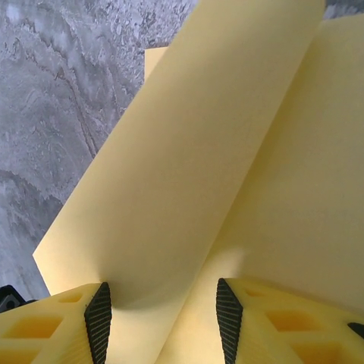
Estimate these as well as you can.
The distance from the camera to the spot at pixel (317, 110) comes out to 72 mm.
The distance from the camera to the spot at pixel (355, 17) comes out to 64 mm.
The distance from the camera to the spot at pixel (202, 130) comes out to 76 mm.
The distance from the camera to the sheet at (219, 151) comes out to 78 mm.
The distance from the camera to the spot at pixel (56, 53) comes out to 172 mm.
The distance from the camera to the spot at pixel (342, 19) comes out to 66 mm.
